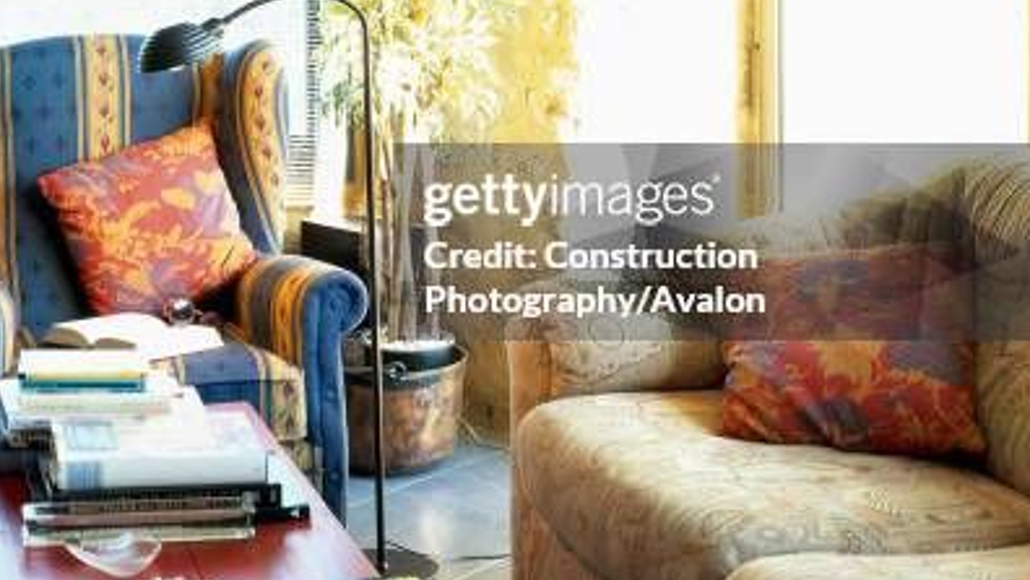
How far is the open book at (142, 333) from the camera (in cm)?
355.7
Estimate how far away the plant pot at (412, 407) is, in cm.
428.5
